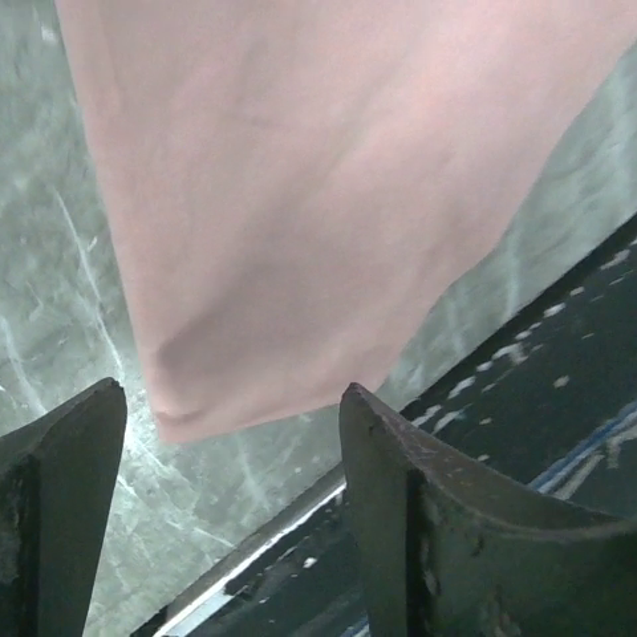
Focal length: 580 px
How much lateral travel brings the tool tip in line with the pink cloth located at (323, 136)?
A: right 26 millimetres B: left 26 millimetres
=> A
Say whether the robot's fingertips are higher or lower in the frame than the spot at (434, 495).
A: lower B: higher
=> B
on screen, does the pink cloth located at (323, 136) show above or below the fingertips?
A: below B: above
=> B
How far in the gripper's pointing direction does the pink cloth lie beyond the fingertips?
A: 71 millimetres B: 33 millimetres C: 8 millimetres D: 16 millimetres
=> A
